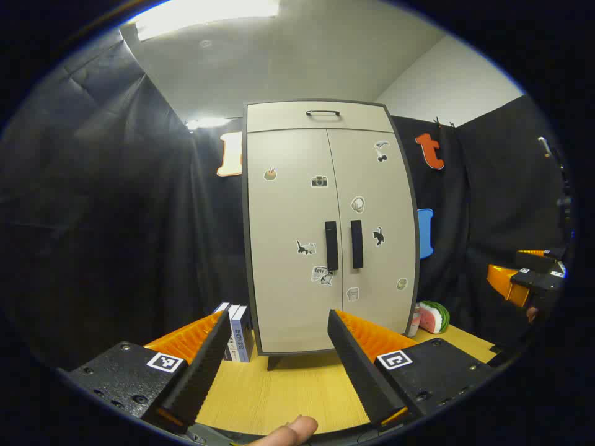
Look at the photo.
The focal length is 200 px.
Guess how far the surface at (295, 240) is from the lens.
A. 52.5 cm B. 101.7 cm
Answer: A
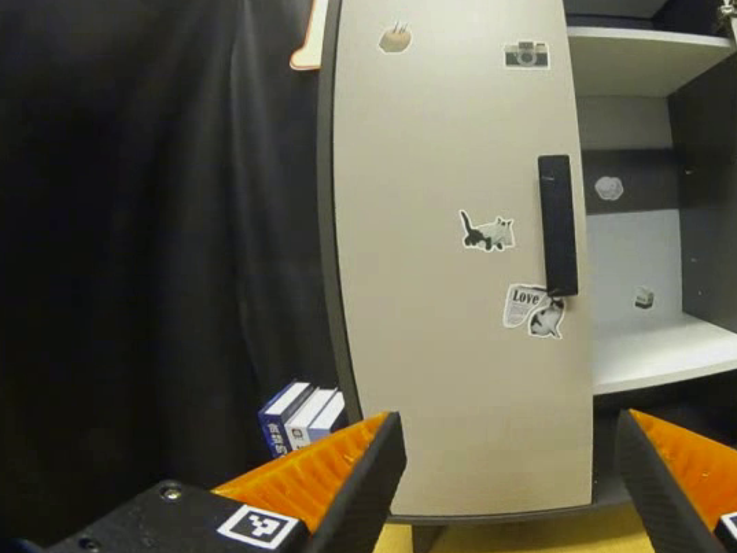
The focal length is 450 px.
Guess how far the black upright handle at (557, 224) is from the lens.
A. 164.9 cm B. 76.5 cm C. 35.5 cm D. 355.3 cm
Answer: C
